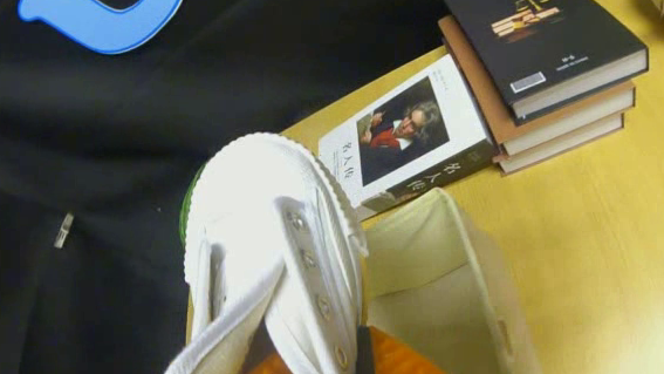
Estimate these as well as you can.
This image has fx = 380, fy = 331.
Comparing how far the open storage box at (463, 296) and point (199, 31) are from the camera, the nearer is the open storage box at (463, 296).
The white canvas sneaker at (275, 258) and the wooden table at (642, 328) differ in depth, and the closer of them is the white canvas sneaker.
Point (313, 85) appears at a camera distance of 80.0 cm.
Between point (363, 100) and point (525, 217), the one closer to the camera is point (525, 217).
